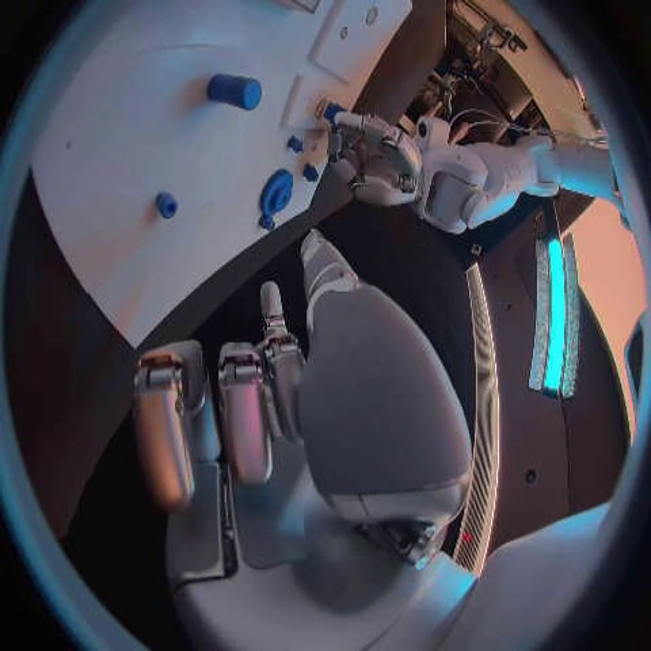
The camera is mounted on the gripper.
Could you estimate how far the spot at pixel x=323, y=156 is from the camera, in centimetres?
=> ~28.6 cm
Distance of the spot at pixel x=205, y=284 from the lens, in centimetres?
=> ~24.1 cm
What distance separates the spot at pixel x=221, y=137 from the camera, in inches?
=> ~4.2 in
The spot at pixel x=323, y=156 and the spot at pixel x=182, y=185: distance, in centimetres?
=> ~26.6 cm
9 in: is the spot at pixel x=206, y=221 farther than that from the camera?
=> no
